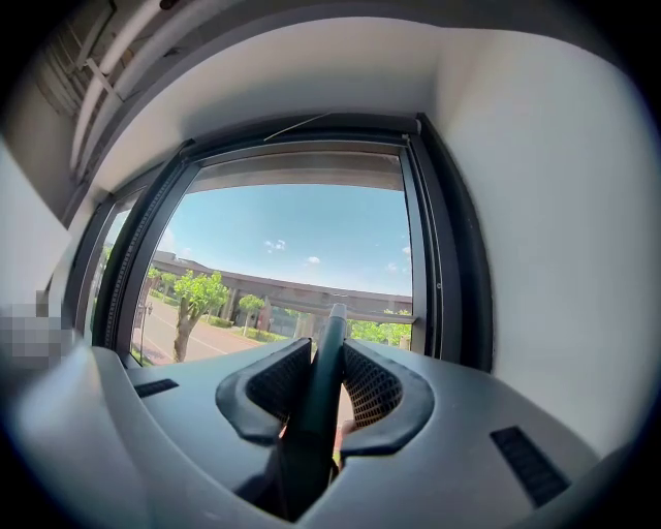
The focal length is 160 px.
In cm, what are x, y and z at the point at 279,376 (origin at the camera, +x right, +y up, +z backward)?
(-2.5, -5.8, -6.7)

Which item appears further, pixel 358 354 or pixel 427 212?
pixel 427 212

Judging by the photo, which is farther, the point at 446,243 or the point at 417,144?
the point at 417,144

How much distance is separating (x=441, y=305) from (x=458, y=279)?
4.3 centimetres

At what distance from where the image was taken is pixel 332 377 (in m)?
0.086

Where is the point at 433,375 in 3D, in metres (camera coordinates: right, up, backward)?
(0.046, -0.050, -0.051)

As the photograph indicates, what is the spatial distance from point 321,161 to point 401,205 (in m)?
0.256

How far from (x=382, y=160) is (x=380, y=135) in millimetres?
83

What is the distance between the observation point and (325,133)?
33.1 cm

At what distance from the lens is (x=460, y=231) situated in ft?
0.631

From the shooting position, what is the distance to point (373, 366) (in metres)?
0.070

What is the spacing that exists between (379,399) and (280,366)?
0.175ft

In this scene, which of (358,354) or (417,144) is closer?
(358,354)

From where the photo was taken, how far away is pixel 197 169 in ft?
1.586

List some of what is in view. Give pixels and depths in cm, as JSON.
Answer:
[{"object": "handle", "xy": [317, 398], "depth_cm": 7.0}]

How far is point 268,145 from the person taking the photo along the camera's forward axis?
36.0 cm

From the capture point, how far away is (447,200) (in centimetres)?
22.0

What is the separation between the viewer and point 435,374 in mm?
52
